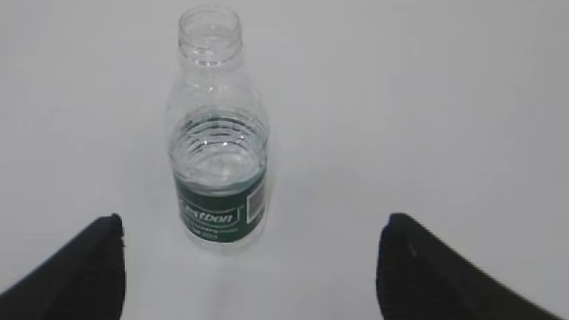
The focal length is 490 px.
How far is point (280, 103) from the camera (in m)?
0.43
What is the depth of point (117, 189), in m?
0.37
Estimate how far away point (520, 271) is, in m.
0.33
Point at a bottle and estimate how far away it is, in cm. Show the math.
Location: (221, 137)
Edge pixels: (167, 125), (268, 125)
Size in pixels = 268 − 167 = 101 px
Actual size ≈ 5.7 cm
Depth = focal length × actual size ÷ size in pixels = 490 × 5.7 ÷ 101 = 27.7 cm
